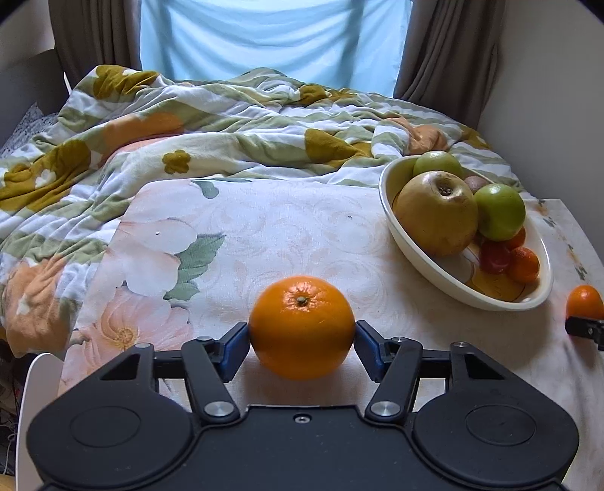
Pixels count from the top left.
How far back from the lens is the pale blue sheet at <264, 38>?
100.9 cm
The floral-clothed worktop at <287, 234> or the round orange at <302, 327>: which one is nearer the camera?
the round orange
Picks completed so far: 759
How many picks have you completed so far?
I have completed 759 picks so far.
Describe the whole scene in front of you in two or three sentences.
My gripper's two fingers are on either side of an orange on a table covered with a floral cloth. A white bowl of mixed fruit sits to the right, with another small orange fruit near the table's right edge. Behind the table is a bed with a rumpled patterned quilt, in front of a window area with pale blue fabric and dark curtains.
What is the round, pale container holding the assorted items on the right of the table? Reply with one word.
Bowl
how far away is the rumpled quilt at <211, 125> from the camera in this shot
67.9 cm
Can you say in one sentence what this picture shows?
A dark gripper is positioned around an orange on a flower-patterned table, with a bowl of fruit and a bed behind it.
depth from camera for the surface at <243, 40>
100.5 cm
